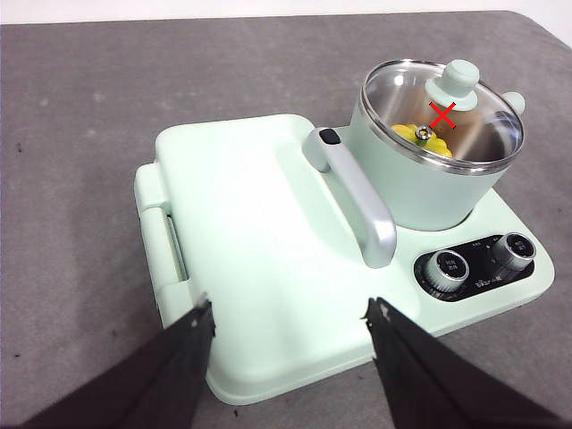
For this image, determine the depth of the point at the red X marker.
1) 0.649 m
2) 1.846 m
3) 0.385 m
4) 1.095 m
3
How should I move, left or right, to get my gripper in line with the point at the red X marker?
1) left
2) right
2
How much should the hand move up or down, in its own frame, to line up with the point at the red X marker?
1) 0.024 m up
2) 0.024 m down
1
